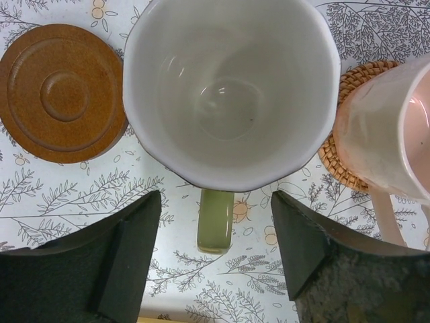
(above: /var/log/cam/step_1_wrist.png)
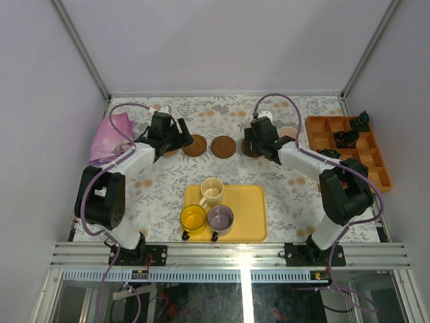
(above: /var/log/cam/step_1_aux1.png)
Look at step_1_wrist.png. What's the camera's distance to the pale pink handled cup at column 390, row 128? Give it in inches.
It's about 5.1 inches away.

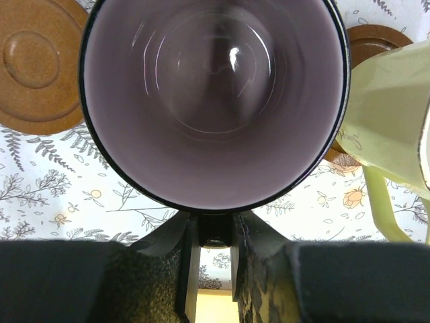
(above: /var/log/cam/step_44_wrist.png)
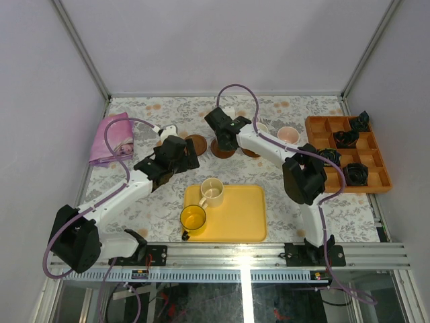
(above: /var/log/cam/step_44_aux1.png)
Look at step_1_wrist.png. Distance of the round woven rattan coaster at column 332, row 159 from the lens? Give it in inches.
About 8.5 inches from the camera.

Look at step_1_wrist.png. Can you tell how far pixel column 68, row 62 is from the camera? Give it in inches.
Roughly 8.2 inches.

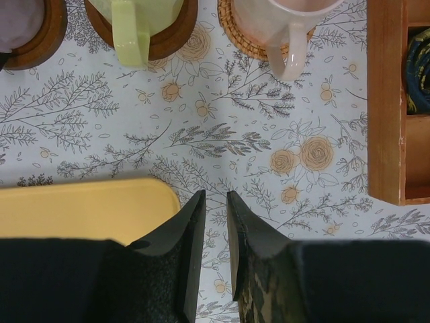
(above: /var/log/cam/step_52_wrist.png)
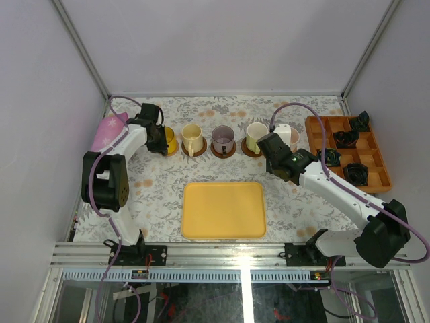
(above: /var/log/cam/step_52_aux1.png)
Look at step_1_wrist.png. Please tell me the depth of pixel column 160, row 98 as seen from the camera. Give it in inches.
Roughly 4.6 inches from the viewpoint.

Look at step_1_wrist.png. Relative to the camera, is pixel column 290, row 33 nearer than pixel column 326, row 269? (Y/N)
N

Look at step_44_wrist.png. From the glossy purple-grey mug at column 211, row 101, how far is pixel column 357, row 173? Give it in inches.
Somewhere around 6.2 inches.

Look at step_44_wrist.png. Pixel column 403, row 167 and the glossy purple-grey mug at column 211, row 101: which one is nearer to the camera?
Pixel column 403, row 167.

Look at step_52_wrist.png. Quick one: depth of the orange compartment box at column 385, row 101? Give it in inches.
Depth: 10.5 inches.

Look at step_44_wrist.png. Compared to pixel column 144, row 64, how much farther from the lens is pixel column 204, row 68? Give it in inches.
About 1.2 inches.

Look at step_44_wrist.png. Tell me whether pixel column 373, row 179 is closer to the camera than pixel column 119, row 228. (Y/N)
Y

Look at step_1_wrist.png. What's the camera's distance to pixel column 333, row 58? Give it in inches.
That's 3.7 inches.

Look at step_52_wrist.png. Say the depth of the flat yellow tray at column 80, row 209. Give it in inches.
The depth is 10.9 inches.

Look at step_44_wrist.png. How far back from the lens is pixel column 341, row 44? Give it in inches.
Close to 3.2 inches.

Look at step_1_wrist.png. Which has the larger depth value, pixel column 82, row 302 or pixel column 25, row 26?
Pixel column 25, row 26.

